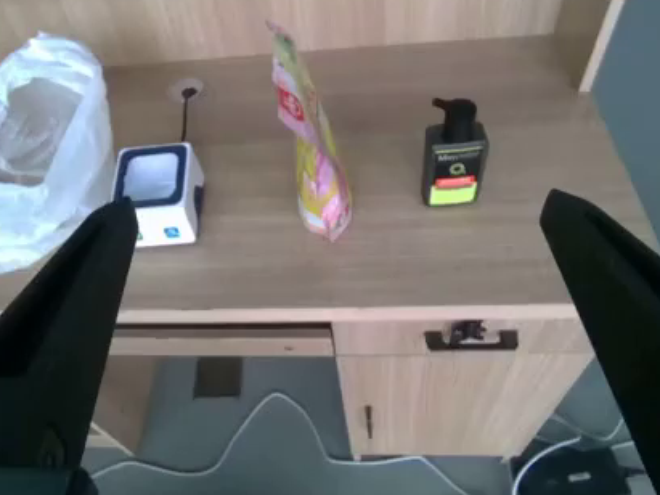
How much further from the camera does the surface at column 384, row 490 appear to be than the surface at column 119, row 71 in centimeters? Tell me briefly.
Answer:
Just about 27.2 cm.
what is the distance from camera to the surface at column 495, row 108 minus the distance to the surface at column 444, row 161
(in centimeters) Answer in a sentence.
Answer:
I'd say 16.8 cm.
What's the distance between the surface at column 386, row 57 and the surface at column 487, row 428 in centimeters? Tell me briefly.
Answer:
About 65.2 cm.
Identify whichever of the surface at column 487, row 428 and the surface at column 386, row 57 lies farther from the camera. Answer in a sentence.
Answer:
I think the surface at column 487, row 428.
Is the surface at column 392, row 110 less than 100 cm away from where the picture was taken? Reply YES or NO.
Answer:
YES
Say how far the surface at column 392, row 110 is from the surface at column 384, row 490. (in centimeters) Tell me briefly.
Answer:
79.1 cm
